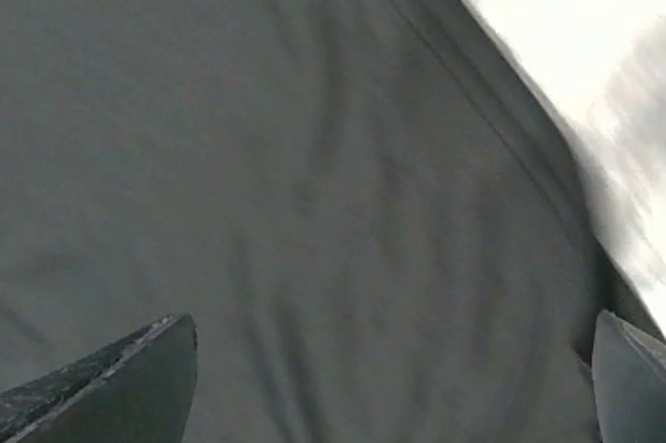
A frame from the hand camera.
I need to move sideways to line up with the black cloth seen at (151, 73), and the move is 92 mm left.
In the gripper's forward direction, the gap from the tips to the black cloth measures 130 mm.
